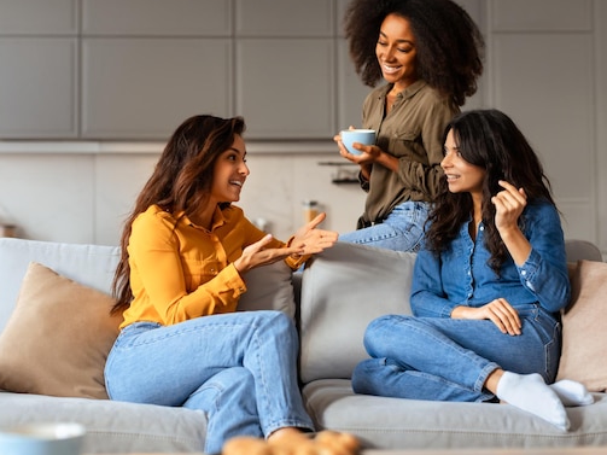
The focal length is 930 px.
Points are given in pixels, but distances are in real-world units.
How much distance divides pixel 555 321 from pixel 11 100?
381cm

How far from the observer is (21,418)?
2179 mm

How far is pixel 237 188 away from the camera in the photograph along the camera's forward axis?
2.68 metres

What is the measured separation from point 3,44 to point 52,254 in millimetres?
3035

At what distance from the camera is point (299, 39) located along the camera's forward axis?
18.0ft

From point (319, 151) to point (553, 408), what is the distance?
139 inches

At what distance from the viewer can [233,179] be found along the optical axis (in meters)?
2.67

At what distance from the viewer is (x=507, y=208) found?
2.51 meters

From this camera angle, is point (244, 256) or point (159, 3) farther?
point (159, 3)

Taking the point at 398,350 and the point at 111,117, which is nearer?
the point at 398,350

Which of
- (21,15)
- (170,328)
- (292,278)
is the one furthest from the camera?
(21,15)

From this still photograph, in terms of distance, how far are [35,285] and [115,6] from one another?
316 cm

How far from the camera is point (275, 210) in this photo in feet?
18.4

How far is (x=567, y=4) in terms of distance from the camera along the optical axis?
553cm

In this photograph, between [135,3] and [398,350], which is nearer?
[398,350]

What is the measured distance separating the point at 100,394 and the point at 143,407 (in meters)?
0.30

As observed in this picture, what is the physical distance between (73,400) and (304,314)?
74cm

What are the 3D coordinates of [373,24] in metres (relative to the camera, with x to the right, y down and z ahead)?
(0.26, -0.75, 3.43)

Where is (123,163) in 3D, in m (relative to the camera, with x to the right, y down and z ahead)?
(-1.08, -0.38, 5.58)

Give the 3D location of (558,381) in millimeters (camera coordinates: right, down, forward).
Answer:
(658, 399, 2417)

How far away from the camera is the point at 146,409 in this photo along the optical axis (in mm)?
2240

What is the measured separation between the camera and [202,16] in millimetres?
5459

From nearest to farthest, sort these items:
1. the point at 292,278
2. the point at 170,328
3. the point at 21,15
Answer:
the point at 170,328 < the point at 292,278 < the point at 21,15
